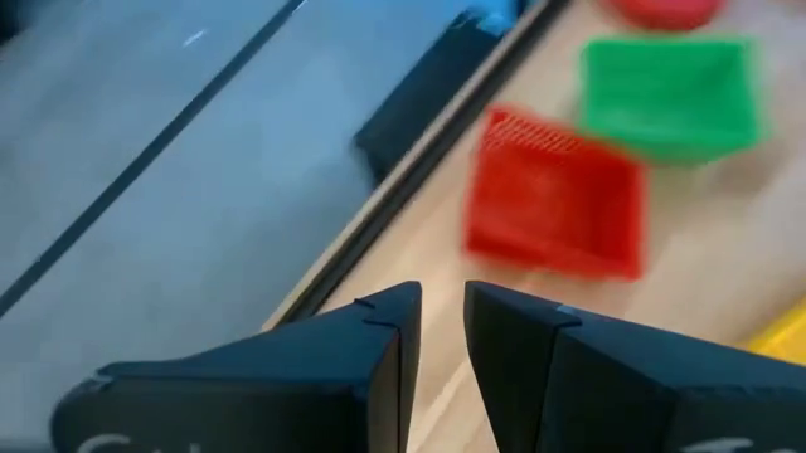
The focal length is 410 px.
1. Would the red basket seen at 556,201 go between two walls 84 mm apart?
Nope.
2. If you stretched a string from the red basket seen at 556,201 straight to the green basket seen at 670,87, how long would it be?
188 mm.
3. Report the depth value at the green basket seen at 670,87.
447 mm.
